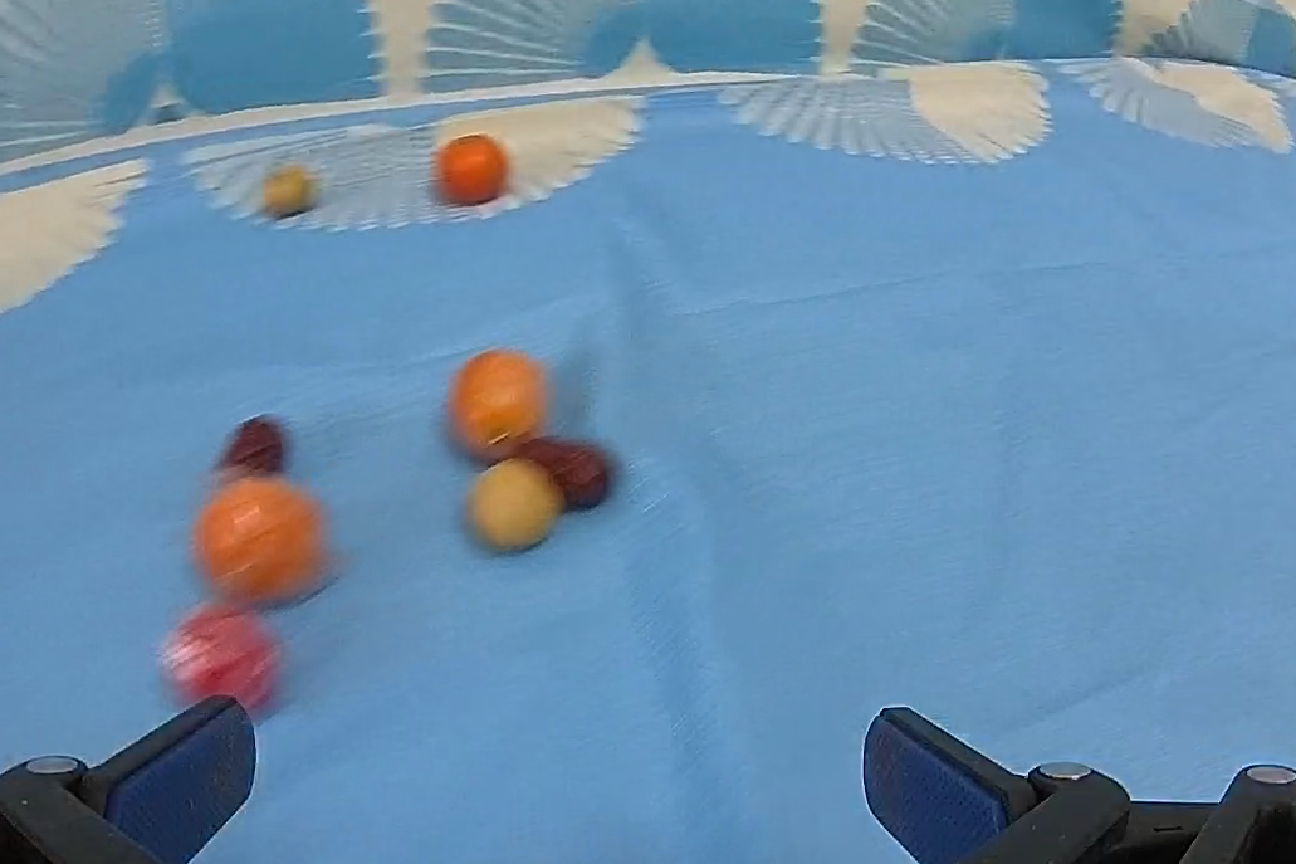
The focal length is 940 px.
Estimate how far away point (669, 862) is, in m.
0.211
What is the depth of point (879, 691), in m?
0.244
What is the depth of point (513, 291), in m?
0.394
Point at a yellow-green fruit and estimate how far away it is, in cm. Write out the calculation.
Position in the image: (516, 501)
Edges: (474, 532), (552, 480)
Apparent size = √((552 − 474)² + (532 − 480)²) = 94 px
Actual size ≈ 2.8 cm
Depth = focal length × actual size / apparent size = 940 × 2.8 / 94 = 28.0 cm
